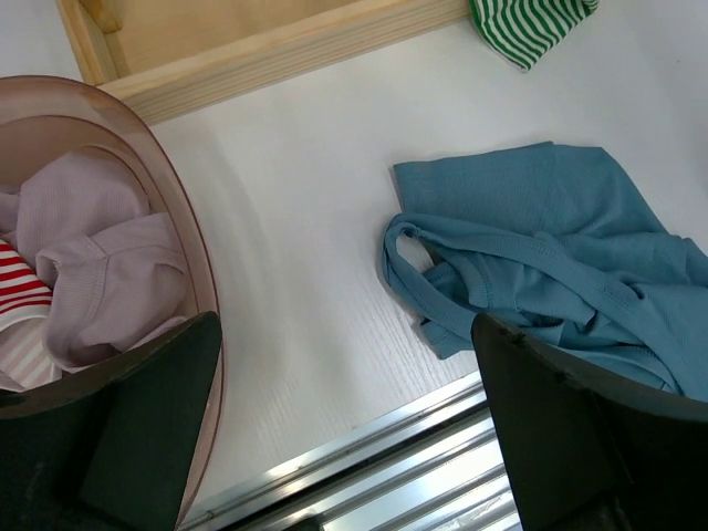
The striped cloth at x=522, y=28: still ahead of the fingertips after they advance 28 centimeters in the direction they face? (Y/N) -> Y.
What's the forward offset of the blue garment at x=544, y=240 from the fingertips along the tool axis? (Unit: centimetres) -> 16.7 centimeters.
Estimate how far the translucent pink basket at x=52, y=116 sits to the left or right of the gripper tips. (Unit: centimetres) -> Left: 20.8 centimeters.
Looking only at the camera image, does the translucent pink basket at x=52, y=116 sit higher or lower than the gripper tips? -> Higher.
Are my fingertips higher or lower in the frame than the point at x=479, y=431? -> Higher.
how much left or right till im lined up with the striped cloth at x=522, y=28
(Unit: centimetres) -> Right: 16.1 centimeters.
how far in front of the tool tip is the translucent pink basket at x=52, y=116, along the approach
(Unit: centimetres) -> 18.7 centimeters.
